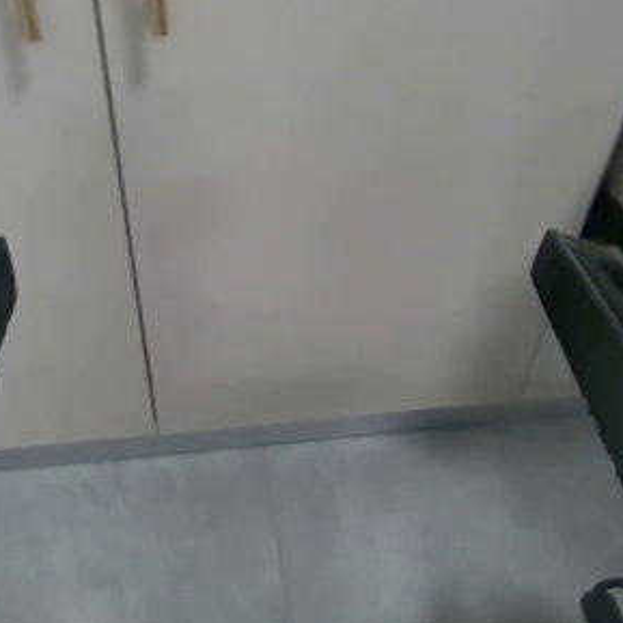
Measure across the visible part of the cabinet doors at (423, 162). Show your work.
Actual size ≈ 39.5 cm
Edges: (126, 162), (604, 162)
Size in the image = 604 - 126 = 478 px
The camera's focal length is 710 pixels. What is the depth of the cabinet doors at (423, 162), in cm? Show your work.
Depth = focal length · actual size / size in the image = 710 · 39.5 / 478 = 58.7 cm
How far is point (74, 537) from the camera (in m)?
0.796
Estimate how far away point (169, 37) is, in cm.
46.4
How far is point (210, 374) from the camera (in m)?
0.697
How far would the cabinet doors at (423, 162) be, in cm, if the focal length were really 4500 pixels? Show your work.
Depth = focal length · actual size / size in the image = 4500 · 39.5 / 478 = 371.9 cm
